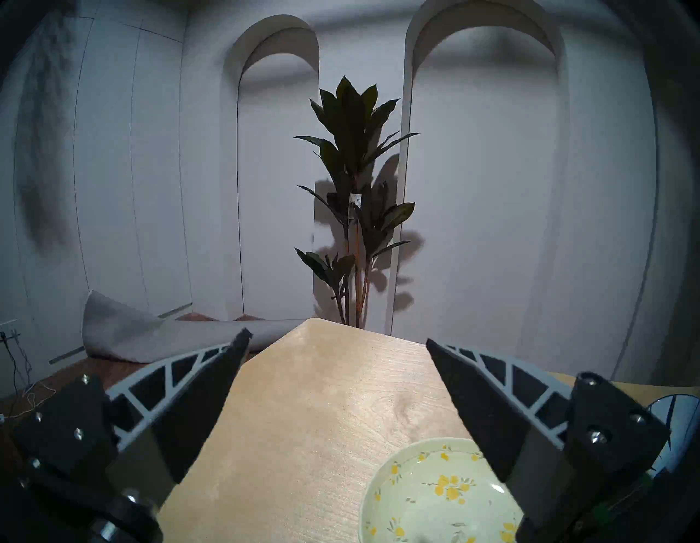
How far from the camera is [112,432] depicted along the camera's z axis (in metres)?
0.06

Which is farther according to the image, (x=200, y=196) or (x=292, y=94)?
(x=200, y=196)

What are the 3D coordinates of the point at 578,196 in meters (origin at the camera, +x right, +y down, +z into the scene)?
(1.079, -0.336, 1.055)

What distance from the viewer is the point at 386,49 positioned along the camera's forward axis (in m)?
1.23

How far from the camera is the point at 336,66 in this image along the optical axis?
135.6 centimetres

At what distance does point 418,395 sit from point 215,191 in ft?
6.55

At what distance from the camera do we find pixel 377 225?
1396 millimetres

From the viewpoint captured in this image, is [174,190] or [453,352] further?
[174,190]

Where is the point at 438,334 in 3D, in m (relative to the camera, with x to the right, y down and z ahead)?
(0.609, 0.415, 1.670)

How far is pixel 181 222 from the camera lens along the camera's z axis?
205.0 centimetres

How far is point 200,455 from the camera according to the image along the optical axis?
0.26 meters

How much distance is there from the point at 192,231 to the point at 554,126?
251.3 cm

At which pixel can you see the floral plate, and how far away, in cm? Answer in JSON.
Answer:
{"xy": [436, 492], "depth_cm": 22.1}

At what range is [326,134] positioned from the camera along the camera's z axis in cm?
159.7

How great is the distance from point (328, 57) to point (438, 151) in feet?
2.68

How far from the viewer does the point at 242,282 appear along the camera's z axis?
224.0 cm

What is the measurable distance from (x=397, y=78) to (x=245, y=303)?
6.552 ft

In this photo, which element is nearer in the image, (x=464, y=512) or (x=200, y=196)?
(x=464, y=512)
